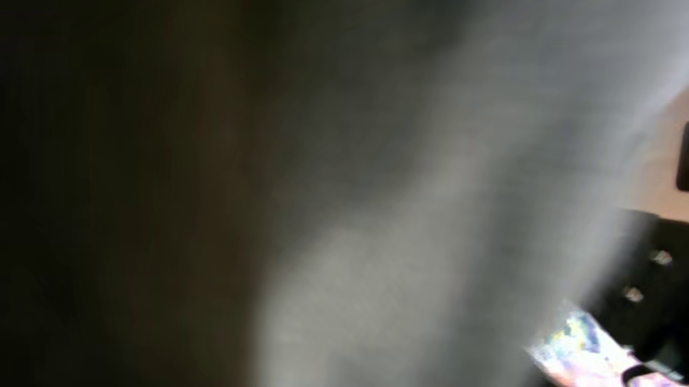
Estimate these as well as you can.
**Question:** how far away is the point at <664, 230> from the point at <624, 337>
In cm, please. Answer in JSON.
**Answer:** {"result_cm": 5.8}

**Question:** If I'm looking through this camera, how far away is the point at <664, 230> in cm? Answer in JSON.
**Answer:** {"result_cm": 17.8}

**Question:** Camera-to-point at <666, 349> range in cm? Answer in JSON.
**Answer:** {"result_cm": 16.3}

